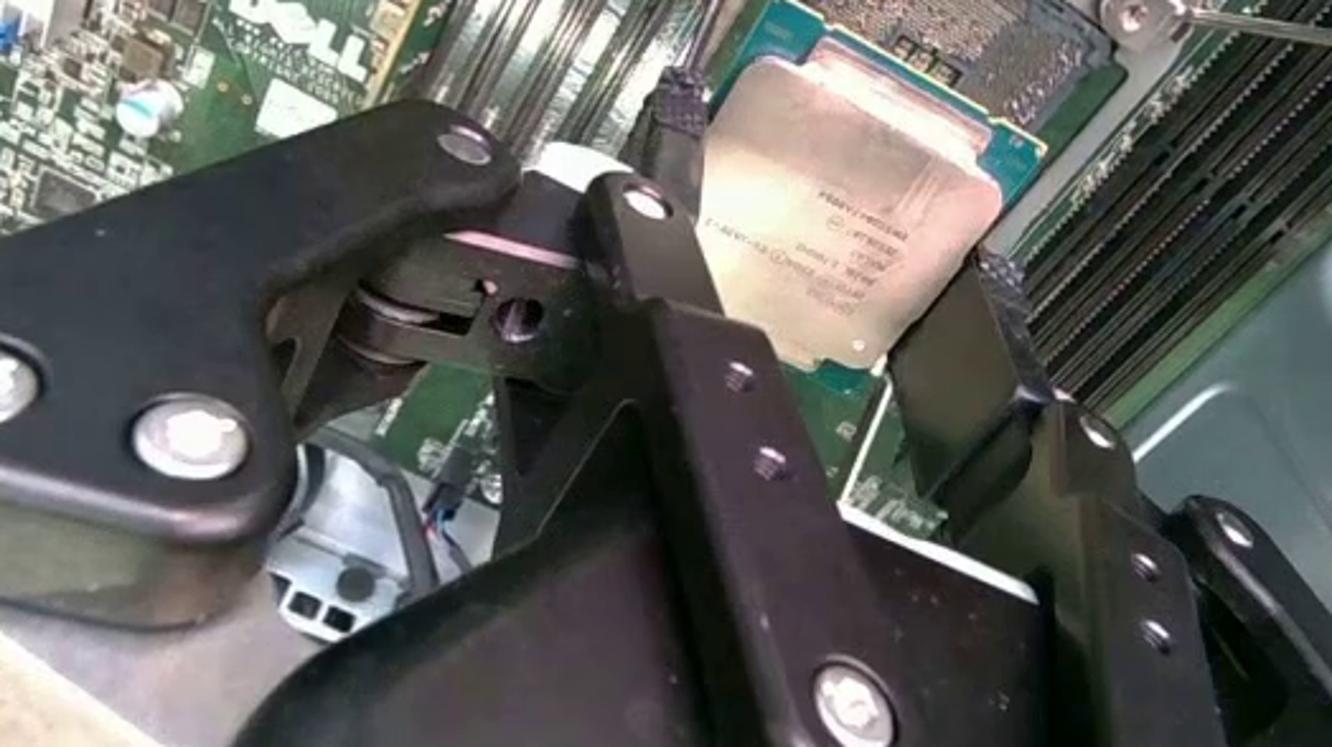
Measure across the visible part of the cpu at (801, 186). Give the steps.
Physical size ~ 4.2 cm
Opposite edges: (704, 131), (949, 271)
Apparent size = sqrt((949 - 704)**2 + (271 - 131)**2) = 282 px
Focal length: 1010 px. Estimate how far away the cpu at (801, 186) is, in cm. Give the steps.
Depth = focal length * physical size / apparent size = 1010 * 4.2 / 282 = 15.0 cm
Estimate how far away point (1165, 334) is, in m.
0.212
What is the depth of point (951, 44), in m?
0.179
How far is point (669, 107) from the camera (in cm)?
13.6
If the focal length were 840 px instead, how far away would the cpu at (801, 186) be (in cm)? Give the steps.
Depth = focal length * physical size / apparent size = 840 * 4.2 / 282 = 12.5 cm
